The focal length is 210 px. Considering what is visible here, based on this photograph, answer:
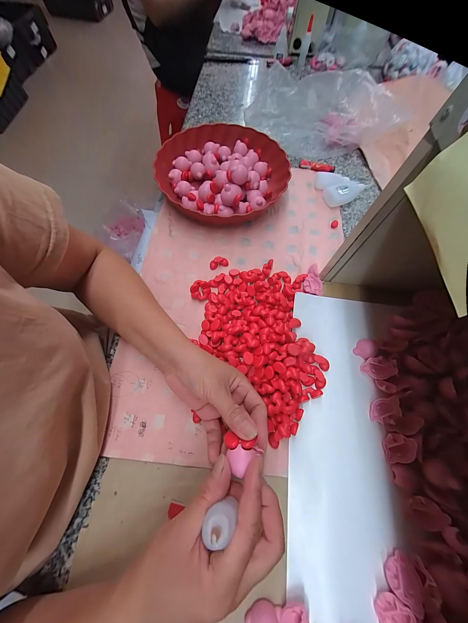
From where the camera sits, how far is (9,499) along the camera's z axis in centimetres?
15.8

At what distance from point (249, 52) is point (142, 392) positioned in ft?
3.197

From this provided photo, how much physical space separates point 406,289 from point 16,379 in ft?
1.529

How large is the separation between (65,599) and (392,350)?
42.2 cm

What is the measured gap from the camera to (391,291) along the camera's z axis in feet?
1.080

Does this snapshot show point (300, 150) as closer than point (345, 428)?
No

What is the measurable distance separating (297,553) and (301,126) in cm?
74.1

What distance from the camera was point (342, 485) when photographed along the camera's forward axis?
0.247m

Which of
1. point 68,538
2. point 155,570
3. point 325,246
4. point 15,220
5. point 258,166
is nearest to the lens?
point 155,570

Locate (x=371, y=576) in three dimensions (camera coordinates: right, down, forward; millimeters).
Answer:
(140, 269, 214)

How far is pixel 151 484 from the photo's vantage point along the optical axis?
0.815 feet

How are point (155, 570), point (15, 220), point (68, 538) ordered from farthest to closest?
point (68, 538)
point (15, 220)
point (155, 570)

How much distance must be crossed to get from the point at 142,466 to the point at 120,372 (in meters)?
0.118

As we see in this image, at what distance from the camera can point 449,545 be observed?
0.211m

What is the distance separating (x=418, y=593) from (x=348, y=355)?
0.743 ft

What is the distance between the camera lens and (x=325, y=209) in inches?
16.41

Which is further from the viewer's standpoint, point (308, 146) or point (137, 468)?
point (308, 146)

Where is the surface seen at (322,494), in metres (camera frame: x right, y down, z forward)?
(0.103, 0.214, 0.246)

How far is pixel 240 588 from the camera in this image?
149 mm

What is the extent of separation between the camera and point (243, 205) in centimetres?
38.4

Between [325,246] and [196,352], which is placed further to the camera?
[325,246]

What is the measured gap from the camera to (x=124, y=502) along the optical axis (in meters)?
0.241

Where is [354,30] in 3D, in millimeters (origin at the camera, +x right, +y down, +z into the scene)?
(323, -753, 564)
